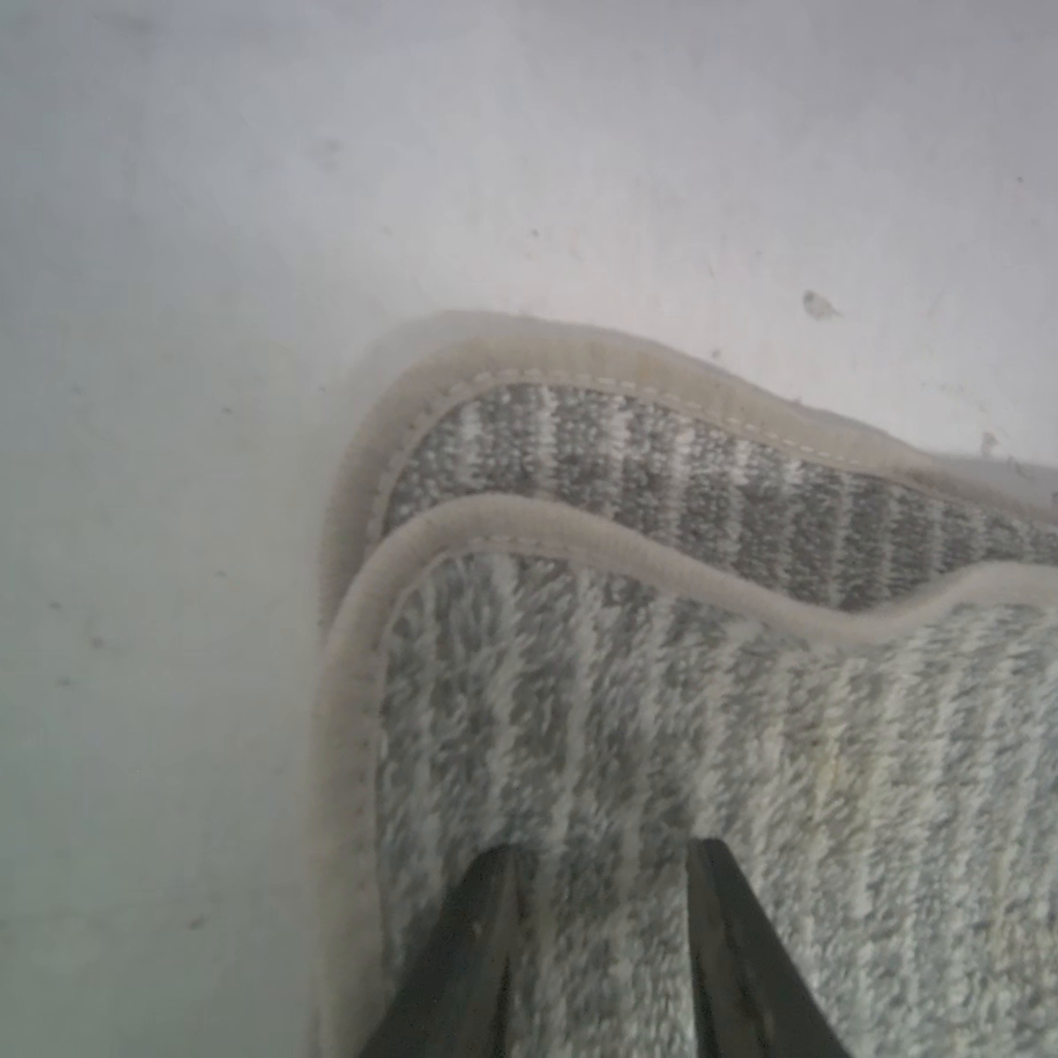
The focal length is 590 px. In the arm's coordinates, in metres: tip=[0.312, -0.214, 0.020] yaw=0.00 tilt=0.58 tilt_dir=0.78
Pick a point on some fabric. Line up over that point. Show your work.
Fabric: pixel (977, 769)
Spot straight below the gripper: (564, 861)
Error right in the picture: about 0.087 m
Error up in the picture: about 0.002 m
Picture right, in the arm's axes = (cos(yaw), sin(yaw)) = (cos(0.00), sin(0.00)) = (1.000, 0.000)
Picture up, in the arm's axes = (-sin(yaw), cos(yaw)) = (0.000, 1.000)
Move = error right * picture right + error up * picture up = 0.087 * (1.000, 0.000) + 0.002 * (0.000, 1.000) = (0.087, 0.002) m
Goal = tip + move = (0.312, -0.214) + (0.087, 0.002) = (0.399, -0.212) m
Length of the move = sqrt(0.087^2 + 0.002^2) = 0.087 m
Lined up before moving (within 0.02 m)? 0.087 >= 0.02, so no
